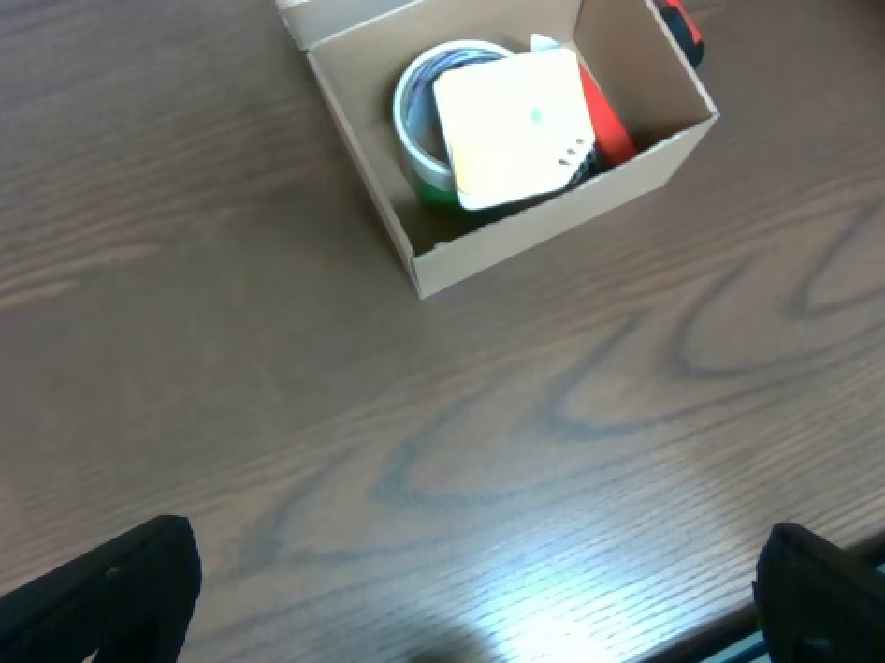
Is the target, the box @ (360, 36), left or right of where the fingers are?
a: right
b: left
b
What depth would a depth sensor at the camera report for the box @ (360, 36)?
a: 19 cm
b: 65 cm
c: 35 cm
c
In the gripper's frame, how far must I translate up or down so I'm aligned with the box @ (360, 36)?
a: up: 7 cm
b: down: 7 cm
a
